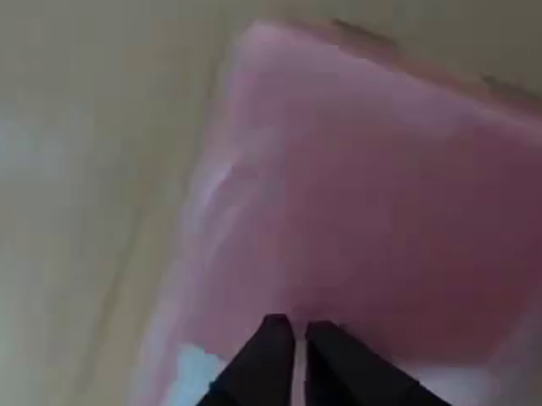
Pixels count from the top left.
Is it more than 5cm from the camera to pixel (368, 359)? yes
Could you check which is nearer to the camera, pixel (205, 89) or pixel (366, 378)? pixel (366, 378)
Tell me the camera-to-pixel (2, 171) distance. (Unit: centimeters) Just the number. 15.2
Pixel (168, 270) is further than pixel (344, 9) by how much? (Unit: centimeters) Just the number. 3.3
